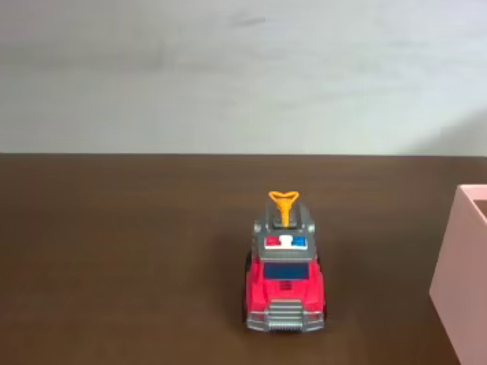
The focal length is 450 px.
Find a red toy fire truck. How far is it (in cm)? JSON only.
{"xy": [285, 294], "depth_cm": 32.4}
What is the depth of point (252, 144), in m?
0.624
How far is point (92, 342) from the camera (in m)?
0.337
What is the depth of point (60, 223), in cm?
47.9
